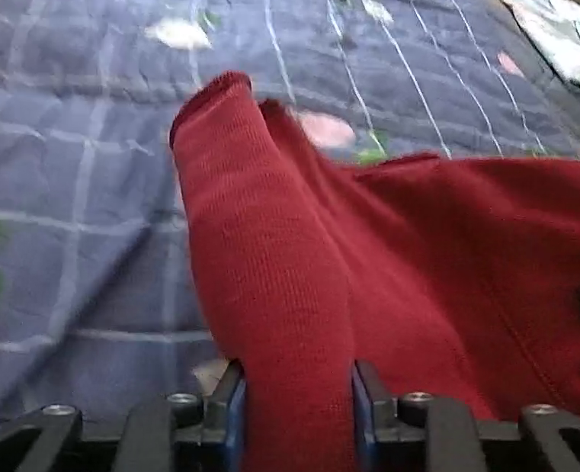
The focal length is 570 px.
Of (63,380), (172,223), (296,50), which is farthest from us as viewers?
(296,50)

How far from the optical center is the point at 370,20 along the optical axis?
22.40 inches

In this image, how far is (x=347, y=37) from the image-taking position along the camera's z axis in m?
0.513

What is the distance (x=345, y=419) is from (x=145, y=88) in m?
0.304

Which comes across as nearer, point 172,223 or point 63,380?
point 63,380

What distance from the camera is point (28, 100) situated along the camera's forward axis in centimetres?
32.6

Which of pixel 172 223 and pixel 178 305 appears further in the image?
pixel 172 223

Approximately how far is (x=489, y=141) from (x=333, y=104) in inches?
6.28

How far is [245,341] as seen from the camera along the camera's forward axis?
0.146 m

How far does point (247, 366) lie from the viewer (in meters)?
0.141

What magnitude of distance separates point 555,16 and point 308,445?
1.152 metres

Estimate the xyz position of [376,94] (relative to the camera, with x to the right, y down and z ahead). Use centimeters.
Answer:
(7.2, -11.8, 45.8)

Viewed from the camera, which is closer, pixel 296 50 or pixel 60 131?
pixel 60 131

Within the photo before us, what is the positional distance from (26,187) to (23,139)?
0.040m

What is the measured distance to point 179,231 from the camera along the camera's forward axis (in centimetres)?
30.1

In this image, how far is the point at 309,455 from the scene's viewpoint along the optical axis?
0.128 m

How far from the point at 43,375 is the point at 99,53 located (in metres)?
0.252

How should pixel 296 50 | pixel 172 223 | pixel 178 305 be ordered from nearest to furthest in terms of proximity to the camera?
pixel 178 305 → pixel 172 223 → pixel 296 50

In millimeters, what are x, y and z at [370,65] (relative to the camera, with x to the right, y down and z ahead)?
(71, -153, 487)

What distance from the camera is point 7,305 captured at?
0.231 metres

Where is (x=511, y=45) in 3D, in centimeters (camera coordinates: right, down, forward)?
(36.0, -31.0, 83.4)

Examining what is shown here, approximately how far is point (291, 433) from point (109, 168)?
22.4cm

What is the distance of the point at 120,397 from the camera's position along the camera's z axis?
0.757 ft
